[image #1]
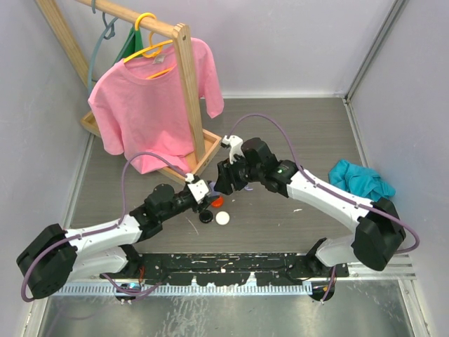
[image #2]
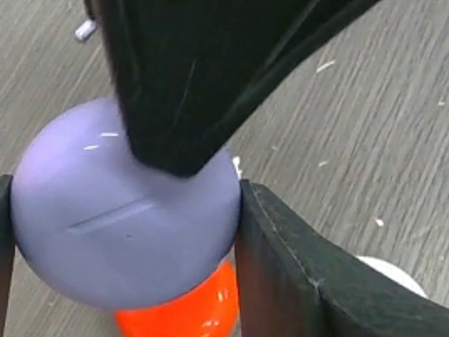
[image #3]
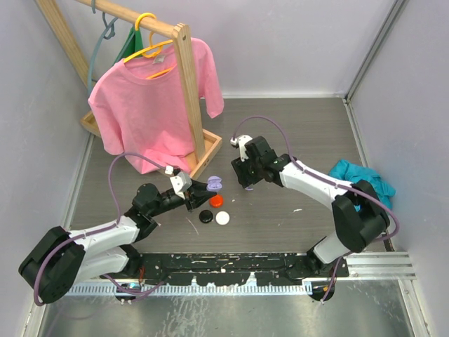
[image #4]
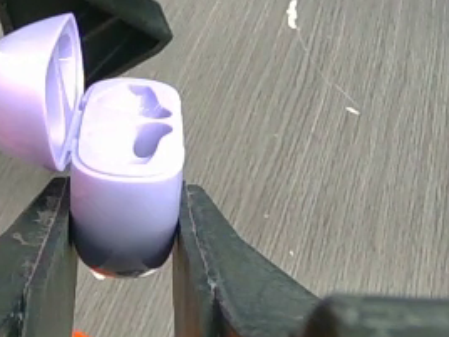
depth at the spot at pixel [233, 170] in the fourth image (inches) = 14.4
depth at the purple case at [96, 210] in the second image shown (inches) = 5.0
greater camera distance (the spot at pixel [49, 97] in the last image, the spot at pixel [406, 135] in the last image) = spot at pixel [406, 135] in the last image
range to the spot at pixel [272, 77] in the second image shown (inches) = 4.0
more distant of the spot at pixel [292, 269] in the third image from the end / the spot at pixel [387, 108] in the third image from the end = spot at pixel [387, 108] in the third image from the end
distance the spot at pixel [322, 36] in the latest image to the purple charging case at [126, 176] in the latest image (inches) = 14.2
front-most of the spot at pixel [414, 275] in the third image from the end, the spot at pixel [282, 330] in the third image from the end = spot at pixel [282, 330] in the third image from the end
